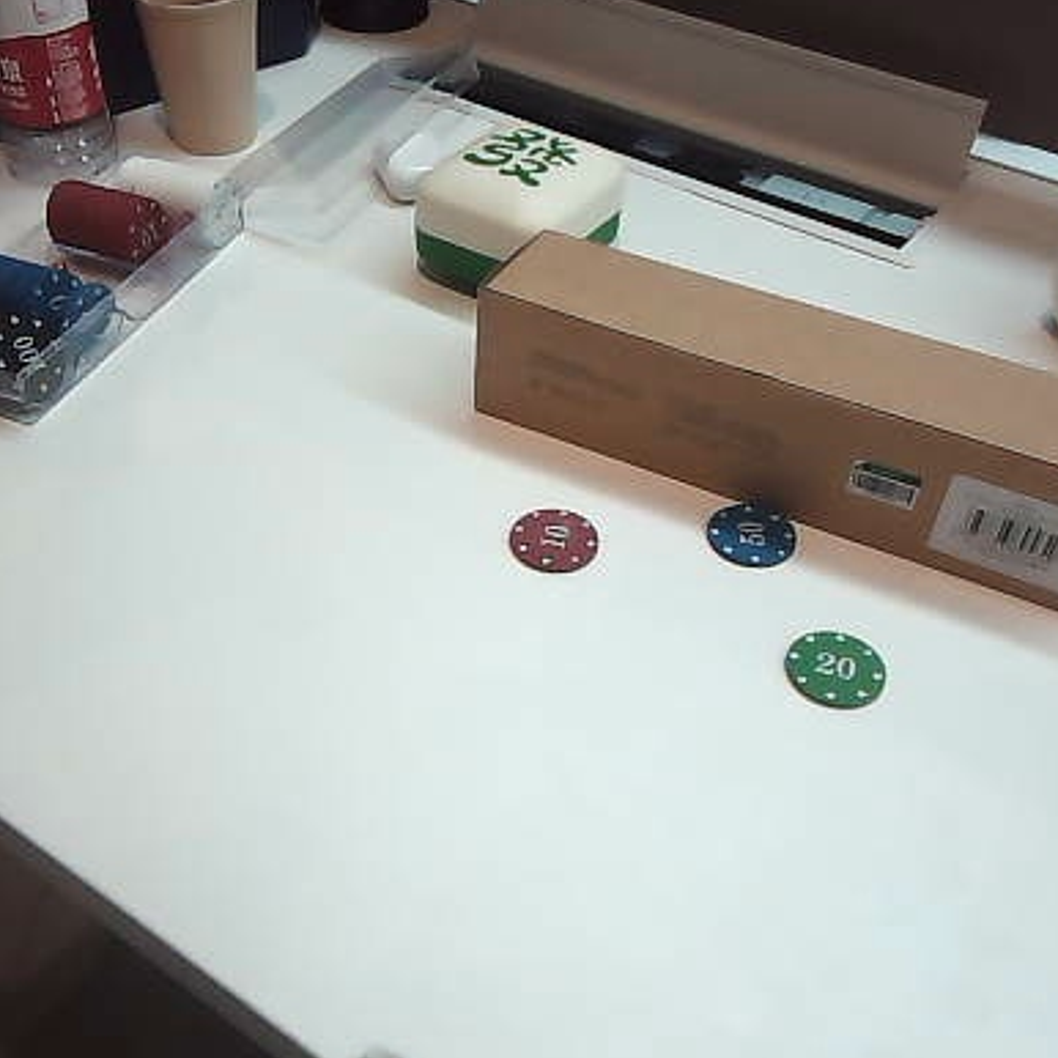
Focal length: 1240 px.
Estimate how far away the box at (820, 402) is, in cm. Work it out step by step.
Actual size ≈ 8.6 cm
Endpoints: (786, 507), (849, 317)
Apparent size = √((849 − 786)² + (507 − 317)²) = 200 px
Depth = focal length × actual size / apparent size = 1240 × 8.6 / 200 = 53.3 cm
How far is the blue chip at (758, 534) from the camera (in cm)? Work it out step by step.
Actual size ≈ 3.7 cm
Endpoints: (708, 534), (793, 534)
Apparent size = 793 − 708 = 85 px
Depth = focal length × actual size / apparent size = 1240 × 3.7 / 85 = 54.0 cm
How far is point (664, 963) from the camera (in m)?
0.401
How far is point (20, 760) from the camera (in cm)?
45.0
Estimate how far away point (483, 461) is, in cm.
57.5
